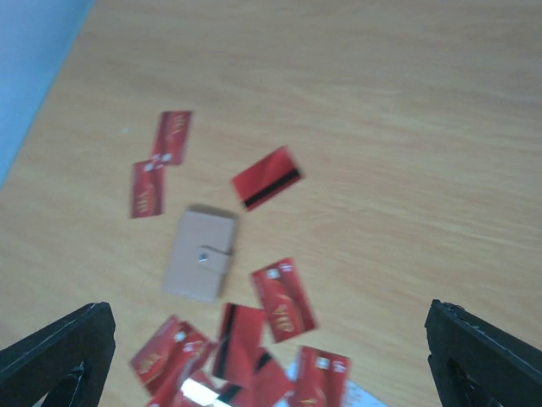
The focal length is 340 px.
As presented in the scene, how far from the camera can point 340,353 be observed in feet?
1.193

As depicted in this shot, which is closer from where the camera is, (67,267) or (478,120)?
(478,120)

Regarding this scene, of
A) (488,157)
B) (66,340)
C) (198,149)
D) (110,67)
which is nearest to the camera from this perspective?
(66,340)

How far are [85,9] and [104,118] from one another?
304 millimetres

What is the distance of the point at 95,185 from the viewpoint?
514 mm

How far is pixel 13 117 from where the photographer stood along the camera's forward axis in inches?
24.00

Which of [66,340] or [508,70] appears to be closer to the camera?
[66,340]

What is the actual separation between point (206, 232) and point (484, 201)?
12.49 inches

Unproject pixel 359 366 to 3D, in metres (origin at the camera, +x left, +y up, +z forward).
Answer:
(-0.093, -0.171, 0.356)

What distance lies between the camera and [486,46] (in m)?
0.401

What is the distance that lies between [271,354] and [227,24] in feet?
1.552

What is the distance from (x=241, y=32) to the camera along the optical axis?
509 millimetres

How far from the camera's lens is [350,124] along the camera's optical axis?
1.393 feet

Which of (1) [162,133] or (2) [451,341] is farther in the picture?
(1) [162,133]

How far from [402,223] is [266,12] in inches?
14.48

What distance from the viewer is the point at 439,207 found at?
0.373 metres

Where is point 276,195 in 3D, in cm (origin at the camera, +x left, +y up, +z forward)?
(-0.7, 1.0, 42.8)

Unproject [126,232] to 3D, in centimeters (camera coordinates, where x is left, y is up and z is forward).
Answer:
(20.5, -4.0, 47.7)

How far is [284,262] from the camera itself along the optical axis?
405 millimetres

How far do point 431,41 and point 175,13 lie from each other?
15.83 inches

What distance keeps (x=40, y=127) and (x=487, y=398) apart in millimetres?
699

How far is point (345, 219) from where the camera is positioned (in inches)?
15.65

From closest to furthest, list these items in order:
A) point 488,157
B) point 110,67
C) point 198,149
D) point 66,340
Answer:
point 66,340 < point 488,157 < point 198,149 < point 110,67
